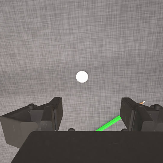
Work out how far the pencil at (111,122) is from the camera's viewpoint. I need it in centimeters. About 23.1cm
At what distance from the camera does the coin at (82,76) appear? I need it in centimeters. About 20.9cm
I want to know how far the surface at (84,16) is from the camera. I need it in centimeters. About 18.0cm
